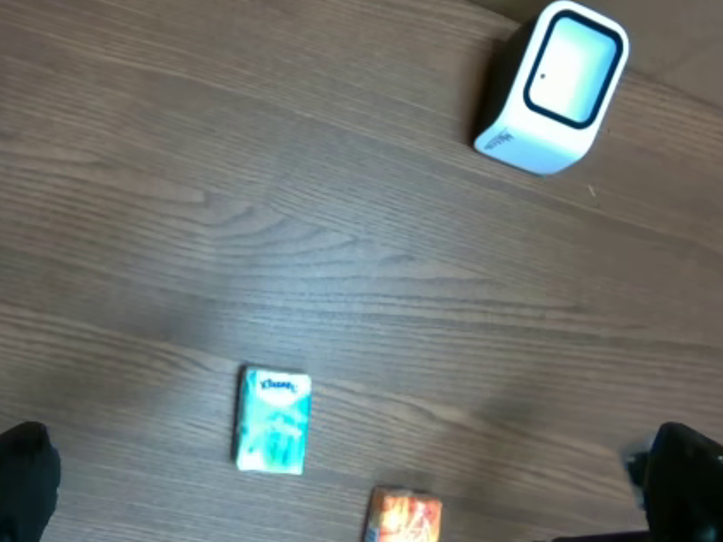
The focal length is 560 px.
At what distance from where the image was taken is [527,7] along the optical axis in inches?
20.78

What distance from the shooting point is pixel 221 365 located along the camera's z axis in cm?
43.5

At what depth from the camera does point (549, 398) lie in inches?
20.73

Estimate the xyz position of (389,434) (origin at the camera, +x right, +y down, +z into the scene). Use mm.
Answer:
(23, 137, 474)

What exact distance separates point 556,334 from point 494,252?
0.323 feet

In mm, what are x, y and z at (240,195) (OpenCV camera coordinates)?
(-99, -62, 450)

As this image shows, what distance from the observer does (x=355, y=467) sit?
46.3 centimetres

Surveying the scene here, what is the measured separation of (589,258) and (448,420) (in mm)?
211

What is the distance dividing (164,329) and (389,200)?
21.7 cm

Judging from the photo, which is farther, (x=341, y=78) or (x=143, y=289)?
(x=341, y=78)

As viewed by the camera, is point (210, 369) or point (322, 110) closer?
point (210, 369)

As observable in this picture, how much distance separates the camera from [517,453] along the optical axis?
0.511 meters

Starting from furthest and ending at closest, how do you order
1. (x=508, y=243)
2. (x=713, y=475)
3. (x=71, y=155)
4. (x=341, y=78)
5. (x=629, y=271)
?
(x=629, y=271) → (x=508, y=243) → (x=341, y=78) → (x=71, y=155) → (x=713, y=475)

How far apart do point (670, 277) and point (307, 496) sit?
0.418 m

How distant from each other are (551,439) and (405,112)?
0.326 m

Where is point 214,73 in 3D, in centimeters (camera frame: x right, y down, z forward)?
(-12.2, -16.3, 45.1)

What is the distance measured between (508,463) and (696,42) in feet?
1.393

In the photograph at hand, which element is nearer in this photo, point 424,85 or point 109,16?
point 109,16

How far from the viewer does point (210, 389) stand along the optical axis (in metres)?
0.431

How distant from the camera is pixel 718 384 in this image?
591mm

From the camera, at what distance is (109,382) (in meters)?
0.408

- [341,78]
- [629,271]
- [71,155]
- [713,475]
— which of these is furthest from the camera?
[629,271]

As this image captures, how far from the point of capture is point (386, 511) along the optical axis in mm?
444
